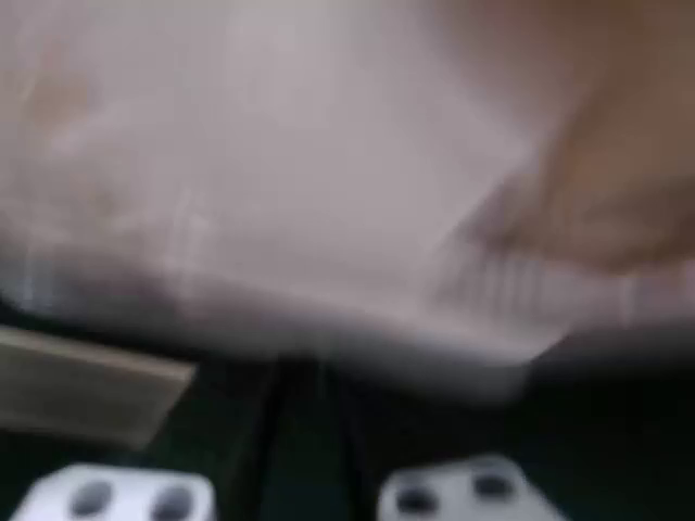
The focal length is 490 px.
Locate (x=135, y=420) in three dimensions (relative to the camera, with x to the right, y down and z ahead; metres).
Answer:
(-0.064, 0.051, 0.152)

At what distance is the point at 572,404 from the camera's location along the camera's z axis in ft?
0.51

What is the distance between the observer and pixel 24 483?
0.511ft

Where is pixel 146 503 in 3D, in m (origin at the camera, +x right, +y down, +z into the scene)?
(-0.028, 0.036, 0.071)

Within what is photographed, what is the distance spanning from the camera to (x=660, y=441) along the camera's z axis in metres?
0.16

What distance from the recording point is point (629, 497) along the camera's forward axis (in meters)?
0.16

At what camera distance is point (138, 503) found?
71 mm

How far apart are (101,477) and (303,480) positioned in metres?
0.09

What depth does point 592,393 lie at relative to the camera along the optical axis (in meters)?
0.16

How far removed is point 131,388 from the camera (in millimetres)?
151

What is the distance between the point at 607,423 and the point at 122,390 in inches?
5.98

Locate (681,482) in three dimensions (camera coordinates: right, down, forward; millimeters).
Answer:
(111, 74, 159)

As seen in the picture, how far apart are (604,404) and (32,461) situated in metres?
0.18

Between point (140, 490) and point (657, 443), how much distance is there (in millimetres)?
157

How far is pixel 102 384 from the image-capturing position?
15.1 cm

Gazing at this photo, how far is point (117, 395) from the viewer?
0.15 metres

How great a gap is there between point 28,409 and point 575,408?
0.17 meters
